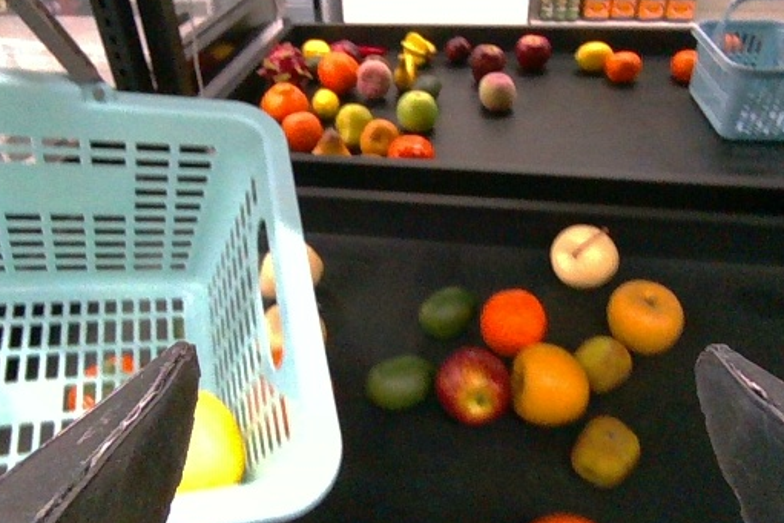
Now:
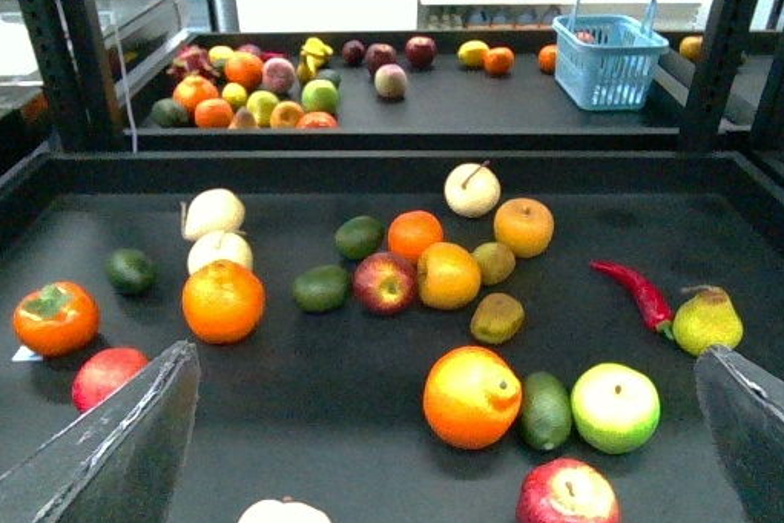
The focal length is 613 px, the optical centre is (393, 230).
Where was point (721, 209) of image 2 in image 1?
out of view
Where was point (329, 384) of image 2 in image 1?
[399, 518]
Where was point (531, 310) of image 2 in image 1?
[650, 438]
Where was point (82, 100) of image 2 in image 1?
hidden
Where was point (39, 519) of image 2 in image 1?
on the gripper
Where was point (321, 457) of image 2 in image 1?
out of view
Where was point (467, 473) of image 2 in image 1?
out of view
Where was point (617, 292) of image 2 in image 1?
hidden
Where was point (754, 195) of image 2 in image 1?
out of view
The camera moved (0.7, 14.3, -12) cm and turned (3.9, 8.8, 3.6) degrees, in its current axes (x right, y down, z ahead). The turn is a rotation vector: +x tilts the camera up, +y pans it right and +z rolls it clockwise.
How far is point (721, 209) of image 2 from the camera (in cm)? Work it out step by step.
Match in image 1: out of view, so can't triangulate
Estimated depth: about 97.8 cm
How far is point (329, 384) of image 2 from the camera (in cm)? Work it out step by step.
Match in image 1: (399, 518)
Lens distortion: small
With the camera's turn undone = (399, 518) rotated by (-3.9, -8.8, -3.6) degrees = (323, 575)
Disparity in y = 575 - 384 = 191 px
Pixels from centre = 575 - 230 = 345 px
Depth = (focal length * move down - pixels from centre * move ahead) / disparity = (613 * 14.3 - 345 * (-12)) / 191 = (8765.9 - (-4140)) / 191 = 12905.9 / 191 = 67.6 cm
